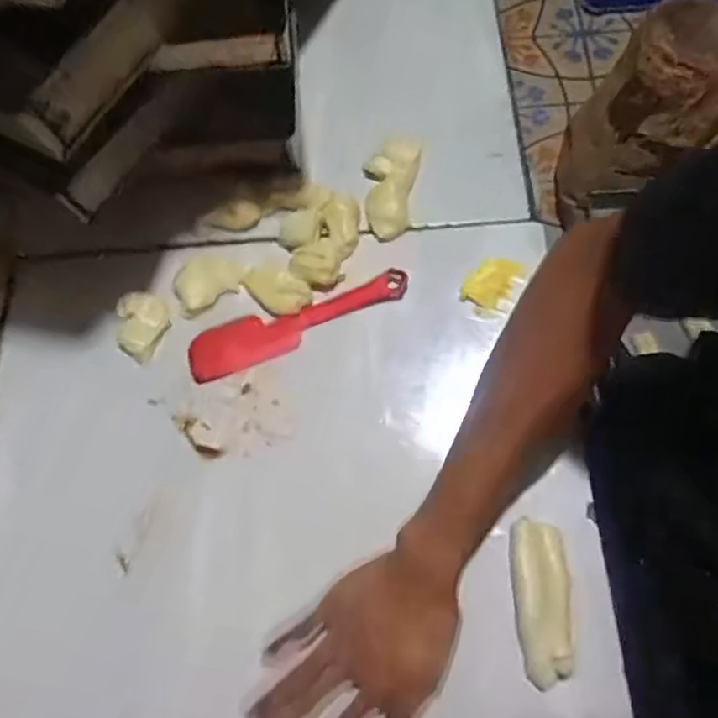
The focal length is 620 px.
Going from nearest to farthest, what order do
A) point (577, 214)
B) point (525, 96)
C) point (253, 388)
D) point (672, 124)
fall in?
1. point (253, 388)
2. point (672, 124)
3. point (577, 214)
4. point (525, 96)

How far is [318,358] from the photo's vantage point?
54.3 centimetres

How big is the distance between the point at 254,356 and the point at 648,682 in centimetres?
39.2

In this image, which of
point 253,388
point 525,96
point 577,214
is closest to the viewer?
point 253,388

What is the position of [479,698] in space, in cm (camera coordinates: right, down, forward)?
(8.7, 23.4, 44.5)

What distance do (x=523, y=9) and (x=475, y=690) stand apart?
1.850 metres

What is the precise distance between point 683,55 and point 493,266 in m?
0.909

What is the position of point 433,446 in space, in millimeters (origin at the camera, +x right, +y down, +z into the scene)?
(64, 70, 514)

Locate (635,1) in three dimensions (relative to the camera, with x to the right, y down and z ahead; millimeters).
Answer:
(879, -1141, 1798)

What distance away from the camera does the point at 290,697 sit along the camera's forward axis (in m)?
0.467

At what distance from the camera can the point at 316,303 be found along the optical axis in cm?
56.1

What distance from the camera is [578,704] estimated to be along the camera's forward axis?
0.438 metres

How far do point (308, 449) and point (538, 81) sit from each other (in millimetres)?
1484

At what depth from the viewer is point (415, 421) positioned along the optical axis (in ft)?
1.722

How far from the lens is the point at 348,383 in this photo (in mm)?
536

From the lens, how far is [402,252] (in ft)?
1.842

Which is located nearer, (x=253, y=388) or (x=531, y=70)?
(x=253, y=388)

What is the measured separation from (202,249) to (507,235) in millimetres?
287

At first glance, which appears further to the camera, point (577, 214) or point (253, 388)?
point (577, 214)

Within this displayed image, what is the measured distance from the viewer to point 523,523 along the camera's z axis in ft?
1.557

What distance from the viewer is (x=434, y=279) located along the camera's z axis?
55.5 cm

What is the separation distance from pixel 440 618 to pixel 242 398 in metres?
0.234

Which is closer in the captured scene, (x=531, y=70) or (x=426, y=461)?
(x=426, y=461)
